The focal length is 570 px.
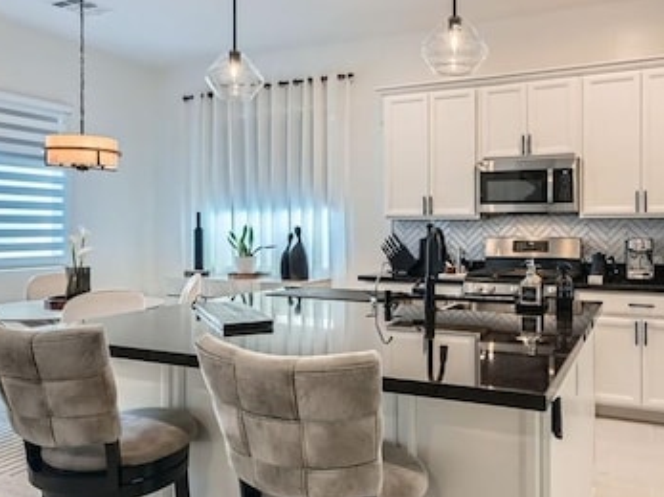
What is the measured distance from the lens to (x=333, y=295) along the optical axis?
10.2 feet

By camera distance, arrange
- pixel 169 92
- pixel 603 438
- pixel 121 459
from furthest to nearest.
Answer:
pixel 169 92
pixel 603 438
pixel 121 459

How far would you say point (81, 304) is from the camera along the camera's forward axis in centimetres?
347

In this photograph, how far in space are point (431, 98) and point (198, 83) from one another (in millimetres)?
2855

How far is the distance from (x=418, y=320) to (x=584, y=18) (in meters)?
3.31

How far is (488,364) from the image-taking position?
1.57 metres

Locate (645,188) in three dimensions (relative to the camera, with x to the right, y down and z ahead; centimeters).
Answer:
(220, -42, 373)

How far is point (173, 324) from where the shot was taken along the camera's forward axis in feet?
7.89

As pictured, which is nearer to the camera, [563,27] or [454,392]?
[454,392]

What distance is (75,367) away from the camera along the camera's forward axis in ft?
5.58

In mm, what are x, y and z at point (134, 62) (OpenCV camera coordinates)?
(-2034, -1976, 6239)

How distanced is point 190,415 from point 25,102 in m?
4.12

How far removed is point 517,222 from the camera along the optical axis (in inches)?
178

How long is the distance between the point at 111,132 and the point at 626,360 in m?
5.17

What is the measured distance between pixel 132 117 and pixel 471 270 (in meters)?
3.95

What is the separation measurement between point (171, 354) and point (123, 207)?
15.3ft

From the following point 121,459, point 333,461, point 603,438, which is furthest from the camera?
point 603,438

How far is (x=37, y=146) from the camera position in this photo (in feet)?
17.7

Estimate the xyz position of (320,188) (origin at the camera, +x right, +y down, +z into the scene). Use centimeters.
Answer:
(-8, -58, 543)

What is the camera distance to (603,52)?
13.6 ft

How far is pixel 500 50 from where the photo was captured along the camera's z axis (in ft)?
15.0

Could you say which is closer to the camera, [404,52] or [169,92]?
[404,52]

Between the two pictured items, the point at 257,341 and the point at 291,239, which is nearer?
the point at 257,341
